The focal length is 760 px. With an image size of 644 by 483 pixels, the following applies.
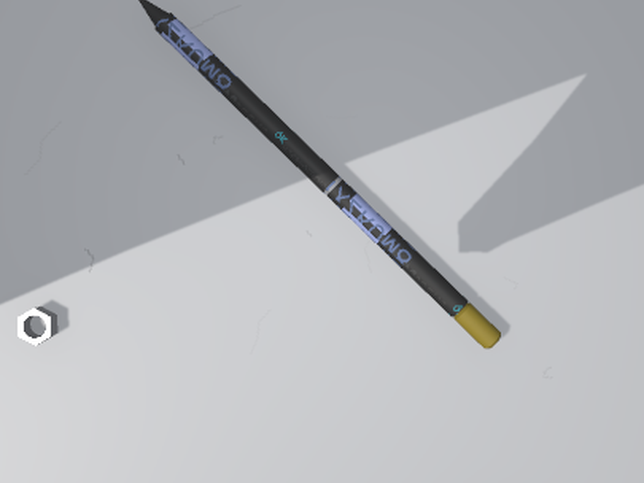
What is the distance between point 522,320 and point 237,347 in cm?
8.8

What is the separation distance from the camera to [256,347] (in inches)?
9.27

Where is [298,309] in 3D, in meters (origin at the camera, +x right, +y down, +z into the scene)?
(-0.007, 0.021, 0.234)

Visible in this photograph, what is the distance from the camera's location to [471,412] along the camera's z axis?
23.2 cm

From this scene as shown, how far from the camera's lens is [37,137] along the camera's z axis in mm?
237

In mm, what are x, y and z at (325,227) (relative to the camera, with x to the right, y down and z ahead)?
(1, -4, 233)

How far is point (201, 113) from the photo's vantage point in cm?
23.3

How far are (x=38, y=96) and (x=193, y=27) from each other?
0.166 feet

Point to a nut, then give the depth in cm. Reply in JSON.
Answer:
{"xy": [27, 331], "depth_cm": 23.7}

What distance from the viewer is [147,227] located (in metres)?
0.236

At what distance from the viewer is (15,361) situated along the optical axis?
9.46 inches

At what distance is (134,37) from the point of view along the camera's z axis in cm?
23.4

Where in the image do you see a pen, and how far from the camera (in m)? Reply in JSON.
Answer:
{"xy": [322, 175], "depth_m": 0.225}

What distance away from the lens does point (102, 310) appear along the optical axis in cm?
23.8

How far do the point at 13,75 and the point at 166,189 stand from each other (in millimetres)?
57
